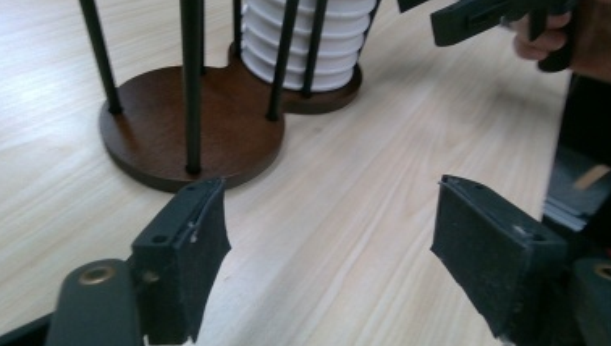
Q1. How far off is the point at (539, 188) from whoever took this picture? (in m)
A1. I'd estimate 0.252 metres.

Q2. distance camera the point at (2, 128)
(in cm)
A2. About 18.9 centimetres from the camera.

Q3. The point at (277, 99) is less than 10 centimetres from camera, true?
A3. no

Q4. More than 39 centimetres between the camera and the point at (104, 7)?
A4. no

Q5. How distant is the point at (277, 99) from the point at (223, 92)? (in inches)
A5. The distance is about 1.7 inches.

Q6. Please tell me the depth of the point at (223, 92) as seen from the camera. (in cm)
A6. It's about 23.1 centimetres away.

